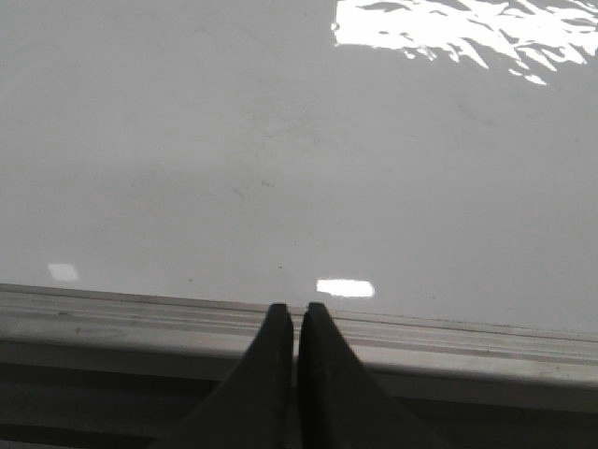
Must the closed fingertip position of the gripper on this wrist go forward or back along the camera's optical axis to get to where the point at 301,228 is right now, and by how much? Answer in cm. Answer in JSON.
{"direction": "forward", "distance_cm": 6.3}

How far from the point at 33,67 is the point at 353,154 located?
13.2cm

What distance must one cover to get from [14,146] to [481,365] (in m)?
0.20

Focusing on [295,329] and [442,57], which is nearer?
[295,329]

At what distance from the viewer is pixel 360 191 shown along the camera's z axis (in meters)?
0.18

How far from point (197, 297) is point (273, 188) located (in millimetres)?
51

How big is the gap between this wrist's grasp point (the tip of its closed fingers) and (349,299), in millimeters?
66

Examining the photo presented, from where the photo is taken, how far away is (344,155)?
0.18 metres

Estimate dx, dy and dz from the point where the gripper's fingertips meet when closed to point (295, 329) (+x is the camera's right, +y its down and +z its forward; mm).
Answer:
(-1, 5, 25)

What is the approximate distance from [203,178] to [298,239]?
45 mm

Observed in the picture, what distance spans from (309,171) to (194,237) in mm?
52

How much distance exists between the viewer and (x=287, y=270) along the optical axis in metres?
0.18

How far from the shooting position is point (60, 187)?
18.1 cm

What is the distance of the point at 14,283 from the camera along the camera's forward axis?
17.7 cm

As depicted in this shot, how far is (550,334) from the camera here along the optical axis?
178mm

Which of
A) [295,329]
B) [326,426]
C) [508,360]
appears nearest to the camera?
[326,426]

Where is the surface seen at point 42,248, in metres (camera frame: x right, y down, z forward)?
(-0.098, 0.016, 0.178)

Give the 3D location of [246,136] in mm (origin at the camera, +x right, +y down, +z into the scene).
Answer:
(-21, -28, 183)

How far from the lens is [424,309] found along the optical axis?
0.18 meters

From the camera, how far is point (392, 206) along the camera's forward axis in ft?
0.59

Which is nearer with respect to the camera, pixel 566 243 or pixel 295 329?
pixel 295 329

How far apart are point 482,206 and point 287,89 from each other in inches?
3.53

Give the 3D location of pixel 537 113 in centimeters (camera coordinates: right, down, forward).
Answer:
(9.5, -3.7, 18.5)

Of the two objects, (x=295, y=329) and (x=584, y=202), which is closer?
(x=295, y=329)

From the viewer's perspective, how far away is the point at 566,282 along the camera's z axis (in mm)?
178

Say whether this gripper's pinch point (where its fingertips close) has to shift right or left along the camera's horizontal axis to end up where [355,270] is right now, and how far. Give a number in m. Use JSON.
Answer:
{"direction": "right", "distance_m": 0.022}

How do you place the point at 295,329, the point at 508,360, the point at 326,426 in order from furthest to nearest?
the point at 508,360 > the point at 295,329 > the point at 326,426
